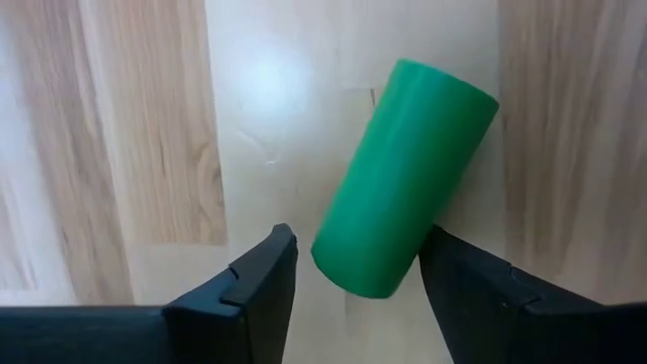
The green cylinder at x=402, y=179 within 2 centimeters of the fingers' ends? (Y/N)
N.

